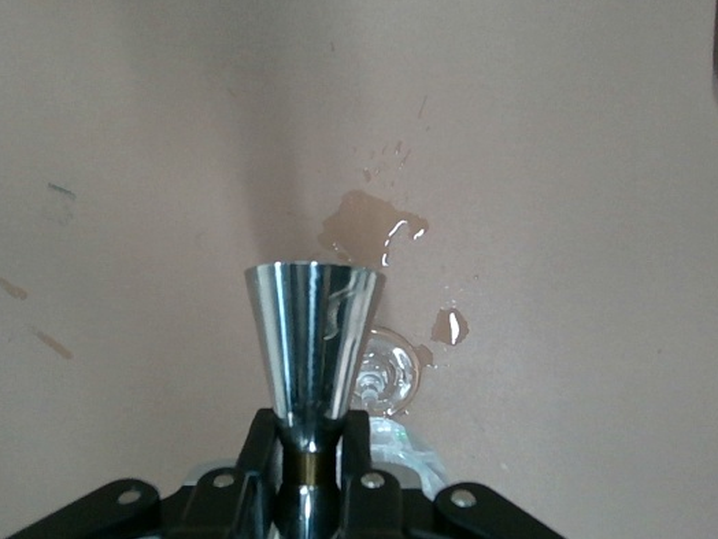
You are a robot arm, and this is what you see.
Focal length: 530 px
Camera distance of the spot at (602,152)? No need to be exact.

13 in

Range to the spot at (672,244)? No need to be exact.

14 in

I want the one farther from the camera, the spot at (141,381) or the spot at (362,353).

the spot at (141,381)

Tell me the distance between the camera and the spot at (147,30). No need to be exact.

13 in

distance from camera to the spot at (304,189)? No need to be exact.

14 in

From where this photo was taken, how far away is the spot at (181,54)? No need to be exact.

13 in

